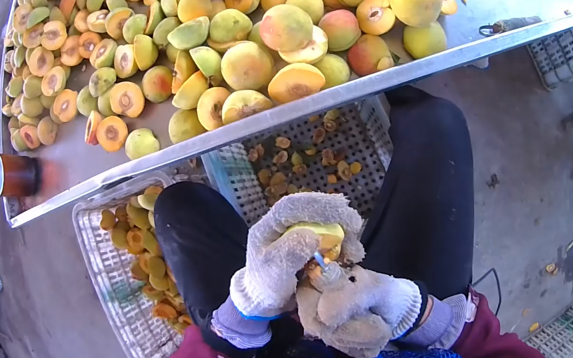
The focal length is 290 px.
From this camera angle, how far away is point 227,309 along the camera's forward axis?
0.924 ft

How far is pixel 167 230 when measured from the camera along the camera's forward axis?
0.412 m

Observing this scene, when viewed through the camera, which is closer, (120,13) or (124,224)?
(120,13)

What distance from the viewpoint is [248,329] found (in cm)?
27.4

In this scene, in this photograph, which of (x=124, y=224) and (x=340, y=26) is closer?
(x=340, y=26)

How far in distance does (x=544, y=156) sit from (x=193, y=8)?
103.7cm

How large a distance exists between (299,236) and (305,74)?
0.662 ft

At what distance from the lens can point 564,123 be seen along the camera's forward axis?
63.7 centimetres

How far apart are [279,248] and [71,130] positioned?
520 mm

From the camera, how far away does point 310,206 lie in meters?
0.228

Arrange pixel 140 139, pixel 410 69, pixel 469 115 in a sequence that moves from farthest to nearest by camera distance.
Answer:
pixel 469 115, pixel 140 139, pixel 410 69

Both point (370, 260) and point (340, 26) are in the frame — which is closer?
point (340, 26)

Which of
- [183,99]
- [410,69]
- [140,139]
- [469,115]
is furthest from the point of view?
[469,115]

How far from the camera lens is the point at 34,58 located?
40.0cm

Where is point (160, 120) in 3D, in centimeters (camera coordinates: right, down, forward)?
(-20.8, -9.2, 44.0)

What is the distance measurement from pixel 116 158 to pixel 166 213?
0.501ft

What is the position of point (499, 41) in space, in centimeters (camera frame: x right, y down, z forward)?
(29.5, -17.5, 28.4)

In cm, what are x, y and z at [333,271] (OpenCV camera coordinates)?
(4.0, 8.0, 23.9)

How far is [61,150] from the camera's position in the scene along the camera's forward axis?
0.484 metres

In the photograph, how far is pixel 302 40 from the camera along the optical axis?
1.052 ft

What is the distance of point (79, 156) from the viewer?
1.558ft

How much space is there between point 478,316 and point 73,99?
0.735 m

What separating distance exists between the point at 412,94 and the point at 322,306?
33.6 cm
